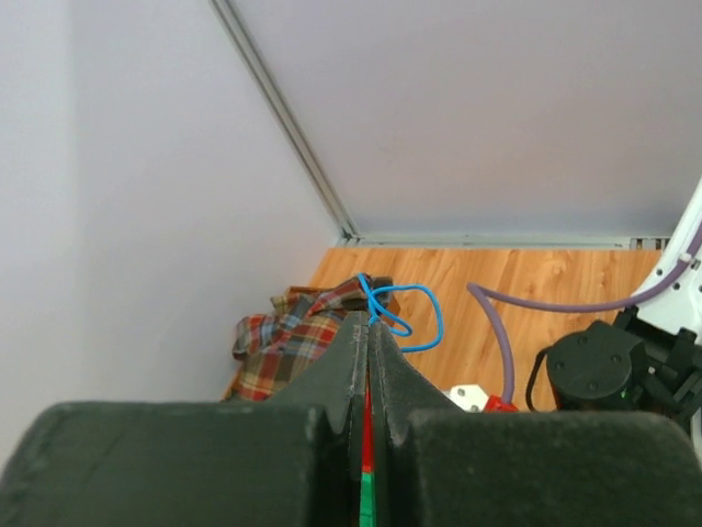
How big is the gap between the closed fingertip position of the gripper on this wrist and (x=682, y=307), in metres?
0.342

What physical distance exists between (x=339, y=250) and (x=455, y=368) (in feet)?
1.494

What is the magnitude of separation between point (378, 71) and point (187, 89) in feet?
1.095

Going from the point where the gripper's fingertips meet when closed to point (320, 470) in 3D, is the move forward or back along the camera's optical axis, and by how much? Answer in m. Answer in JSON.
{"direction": "back", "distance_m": 0.108}

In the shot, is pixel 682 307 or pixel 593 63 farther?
pixel 593 63

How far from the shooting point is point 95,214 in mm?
699

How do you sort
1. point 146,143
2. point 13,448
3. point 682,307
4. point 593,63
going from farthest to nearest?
1. point 146,143
2. point 593,63
3. point 13,448
4. point 682,307

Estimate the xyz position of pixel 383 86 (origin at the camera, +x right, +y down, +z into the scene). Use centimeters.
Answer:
(6.0, -32.4, 86.6)

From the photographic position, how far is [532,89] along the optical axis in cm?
75.8

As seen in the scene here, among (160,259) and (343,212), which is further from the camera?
(343,212)

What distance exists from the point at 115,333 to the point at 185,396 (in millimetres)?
168

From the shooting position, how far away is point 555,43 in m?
0.694

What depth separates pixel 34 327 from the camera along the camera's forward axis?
0.638 metres

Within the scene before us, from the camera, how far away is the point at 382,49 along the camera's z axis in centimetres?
81.3

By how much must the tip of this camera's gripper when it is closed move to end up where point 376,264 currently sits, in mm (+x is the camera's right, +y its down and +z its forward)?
(53, -19, 909)

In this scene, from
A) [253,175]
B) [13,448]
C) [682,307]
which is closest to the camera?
[682,307]

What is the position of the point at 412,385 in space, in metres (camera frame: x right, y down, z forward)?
(0.012, 0.023, 0.090)

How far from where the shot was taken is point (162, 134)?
0.782 m

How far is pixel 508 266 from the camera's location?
899mm

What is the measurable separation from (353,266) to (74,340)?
0.577 meters

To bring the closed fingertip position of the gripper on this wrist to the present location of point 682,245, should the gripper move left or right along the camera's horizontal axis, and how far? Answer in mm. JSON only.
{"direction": "right", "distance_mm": 268}

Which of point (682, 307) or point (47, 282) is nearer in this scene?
point (682, 307)

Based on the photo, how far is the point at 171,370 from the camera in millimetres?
812

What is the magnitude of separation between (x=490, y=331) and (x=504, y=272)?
13.5 cm

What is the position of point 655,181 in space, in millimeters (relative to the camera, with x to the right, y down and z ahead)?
(523, -140, 787)

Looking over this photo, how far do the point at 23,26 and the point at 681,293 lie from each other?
79.4cm

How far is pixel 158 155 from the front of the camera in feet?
2.552
